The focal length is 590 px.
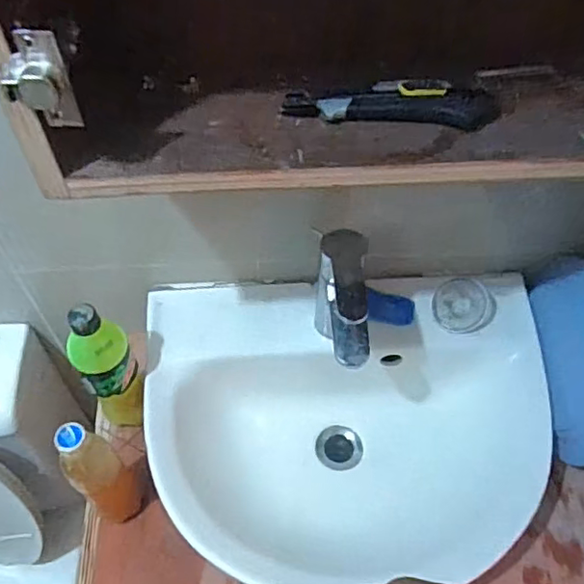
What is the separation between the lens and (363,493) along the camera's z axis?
73.5 cm

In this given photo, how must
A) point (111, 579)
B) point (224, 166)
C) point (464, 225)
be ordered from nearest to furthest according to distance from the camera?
point (224, 166) < point (111, 579) < point (464, 225)

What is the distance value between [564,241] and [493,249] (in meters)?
0.09

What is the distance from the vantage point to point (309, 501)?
732 mm

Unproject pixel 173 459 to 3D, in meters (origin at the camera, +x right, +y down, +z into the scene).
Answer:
(-0.138, 0.195, 0.665)

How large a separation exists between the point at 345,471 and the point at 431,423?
0.13 m

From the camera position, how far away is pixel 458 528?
0.65m

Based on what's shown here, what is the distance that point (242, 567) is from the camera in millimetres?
587

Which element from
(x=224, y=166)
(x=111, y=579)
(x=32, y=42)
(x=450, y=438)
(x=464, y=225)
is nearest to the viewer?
(x=32, y=42)

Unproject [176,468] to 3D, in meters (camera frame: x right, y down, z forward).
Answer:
(-0.134, 0.205, 0.659)

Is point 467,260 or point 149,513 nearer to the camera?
point 149,513

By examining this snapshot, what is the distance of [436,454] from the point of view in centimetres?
73.4

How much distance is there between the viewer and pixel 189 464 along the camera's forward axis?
677mm

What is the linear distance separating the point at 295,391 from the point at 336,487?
14.0 centimetres

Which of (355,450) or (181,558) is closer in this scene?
(181,558)

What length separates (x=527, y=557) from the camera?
646mm

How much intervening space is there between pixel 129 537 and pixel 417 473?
36.3 cm

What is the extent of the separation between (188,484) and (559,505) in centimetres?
43.9

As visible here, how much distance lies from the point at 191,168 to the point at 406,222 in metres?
0.46

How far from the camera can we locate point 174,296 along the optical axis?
0.74 meters

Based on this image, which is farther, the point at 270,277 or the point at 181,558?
the point at 270,277

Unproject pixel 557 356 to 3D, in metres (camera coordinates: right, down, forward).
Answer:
(0.310, 0.076, 0.690)

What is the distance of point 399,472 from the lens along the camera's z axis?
0.74m
